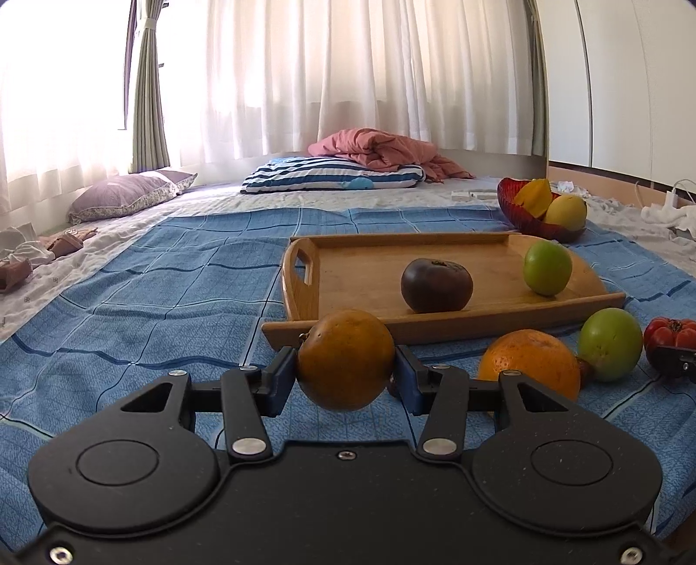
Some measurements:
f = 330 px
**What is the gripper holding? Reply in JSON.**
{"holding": "round orange-brown fruit"}

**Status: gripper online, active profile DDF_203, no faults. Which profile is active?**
Profile DDF_203

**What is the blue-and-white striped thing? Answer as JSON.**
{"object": "pillow"}

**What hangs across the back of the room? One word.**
Curtains

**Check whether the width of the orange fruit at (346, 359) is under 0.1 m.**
yep

